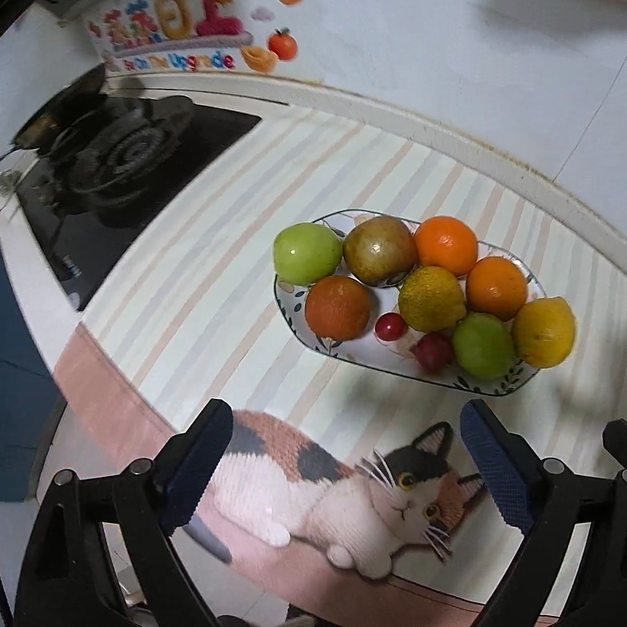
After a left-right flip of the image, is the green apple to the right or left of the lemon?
right
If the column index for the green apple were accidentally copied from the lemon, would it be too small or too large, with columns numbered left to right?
too large
